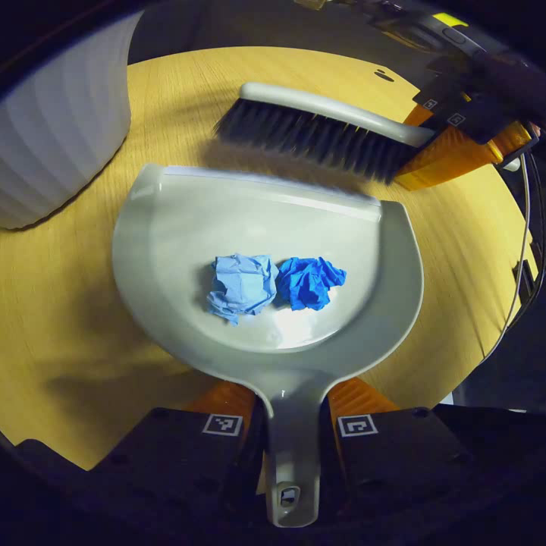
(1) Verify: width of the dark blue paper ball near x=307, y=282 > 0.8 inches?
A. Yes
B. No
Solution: A.
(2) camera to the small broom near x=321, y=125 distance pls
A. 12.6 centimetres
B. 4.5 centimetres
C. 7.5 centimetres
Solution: A.
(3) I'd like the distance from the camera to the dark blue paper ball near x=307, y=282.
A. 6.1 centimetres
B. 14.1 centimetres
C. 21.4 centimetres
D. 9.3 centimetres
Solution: B.
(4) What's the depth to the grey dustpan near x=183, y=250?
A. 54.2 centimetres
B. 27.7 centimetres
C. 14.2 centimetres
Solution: C.
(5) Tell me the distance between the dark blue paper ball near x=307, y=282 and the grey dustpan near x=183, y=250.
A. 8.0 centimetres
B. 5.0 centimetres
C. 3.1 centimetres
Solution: A.
